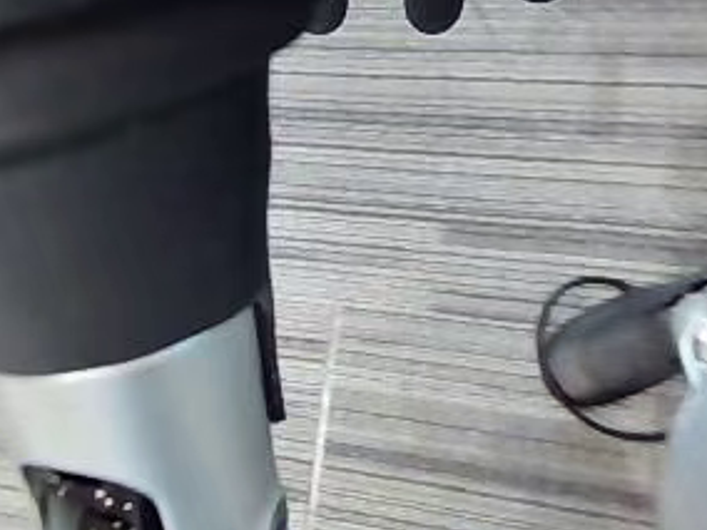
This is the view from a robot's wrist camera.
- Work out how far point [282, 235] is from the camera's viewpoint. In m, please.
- It's roughly 0.652 m from the lens.
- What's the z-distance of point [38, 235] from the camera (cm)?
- Approximately 4.8 cm.
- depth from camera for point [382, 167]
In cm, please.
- The camera is 63.6 cm from point [382, 167].
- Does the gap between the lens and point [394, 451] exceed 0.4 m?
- yes
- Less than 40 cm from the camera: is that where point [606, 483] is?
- no
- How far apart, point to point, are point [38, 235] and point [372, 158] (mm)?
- ~599 mm
